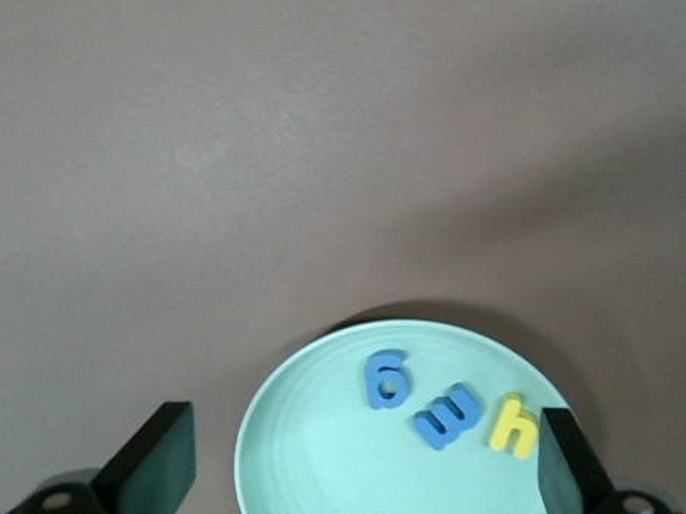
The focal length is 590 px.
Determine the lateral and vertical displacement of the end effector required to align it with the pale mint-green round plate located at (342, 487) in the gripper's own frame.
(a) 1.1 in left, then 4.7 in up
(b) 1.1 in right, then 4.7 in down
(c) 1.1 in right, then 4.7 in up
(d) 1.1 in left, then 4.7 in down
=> d
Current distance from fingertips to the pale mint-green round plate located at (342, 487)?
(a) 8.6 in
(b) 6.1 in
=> a
